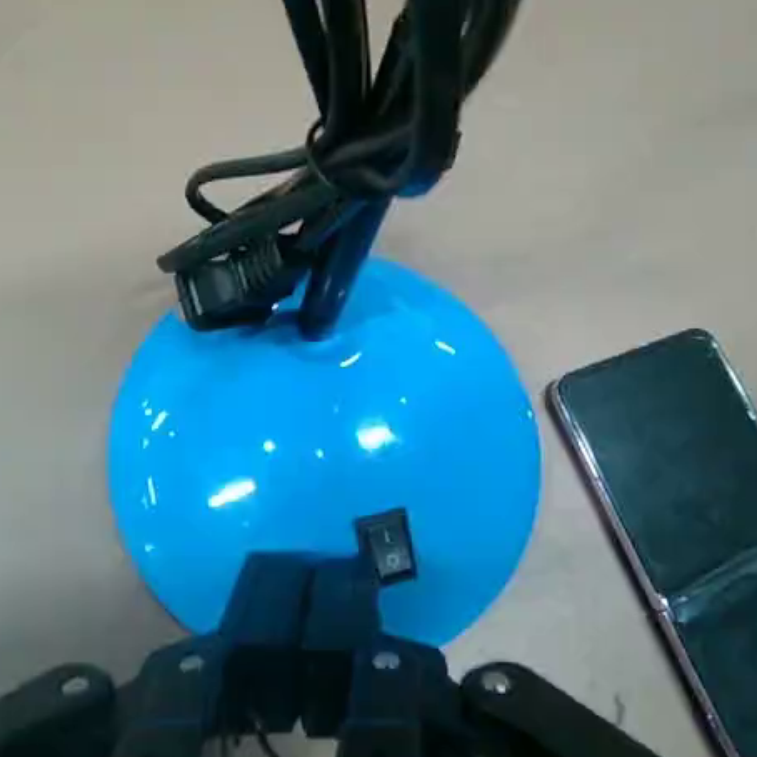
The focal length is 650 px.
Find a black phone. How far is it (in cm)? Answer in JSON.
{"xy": [721, 547], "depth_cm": 21.8}
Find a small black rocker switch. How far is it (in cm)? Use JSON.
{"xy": [391, 544], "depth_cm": 17.3}
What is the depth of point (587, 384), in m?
0.231
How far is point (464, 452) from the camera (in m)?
0.210
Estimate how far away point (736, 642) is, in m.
0.208
